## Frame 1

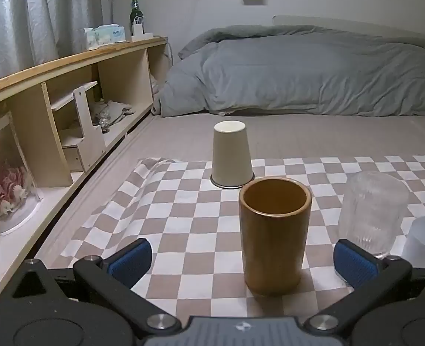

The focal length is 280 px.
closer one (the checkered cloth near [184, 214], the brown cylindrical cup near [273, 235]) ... The brown cylindrical cup
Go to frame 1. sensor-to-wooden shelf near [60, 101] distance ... 57.4 cm
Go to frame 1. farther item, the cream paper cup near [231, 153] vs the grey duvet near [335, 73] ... The grey duvet
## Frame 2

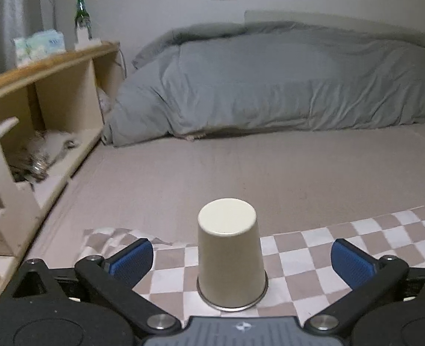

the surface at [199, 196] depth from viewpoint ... 59.7 cm
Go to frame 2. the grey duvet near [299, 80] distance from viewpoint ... 86.5 cm
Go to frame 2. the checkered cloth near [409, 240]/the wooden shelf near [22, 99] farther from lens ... The wooden shelf
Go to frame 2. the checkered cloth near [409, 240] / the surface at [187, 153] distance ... 61.1 cm
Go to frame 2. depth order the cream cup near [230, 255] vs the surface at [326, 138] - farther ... The surface at [326, 138]
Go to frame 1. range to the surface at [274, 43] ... 116.1 cm
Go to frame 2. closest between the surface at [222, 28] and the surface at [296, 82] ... The surface at [296, 82]
